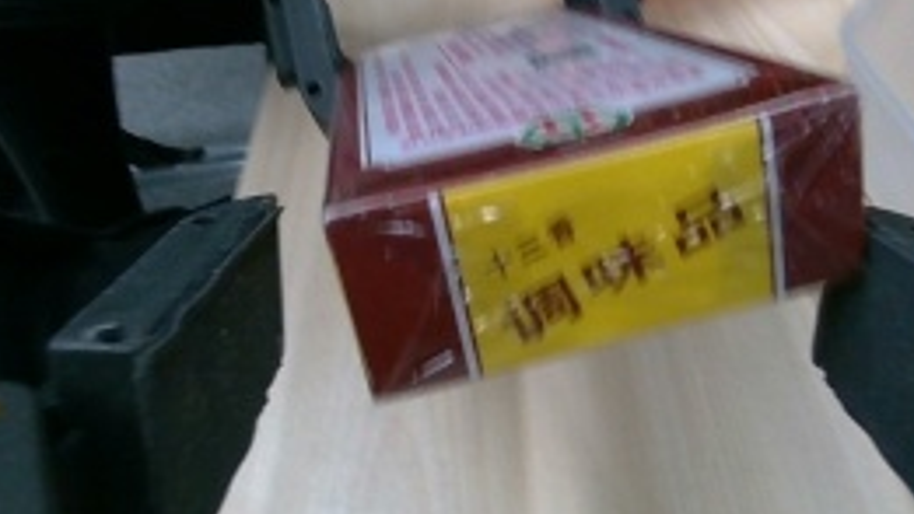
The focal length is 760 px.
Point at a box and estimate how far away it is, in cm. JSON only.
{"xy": [597, 176], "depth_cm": 7.3}
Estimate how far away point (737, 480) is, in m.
0.19
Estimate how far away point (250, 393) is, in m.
0.09
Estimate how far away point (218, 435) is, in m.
0.08
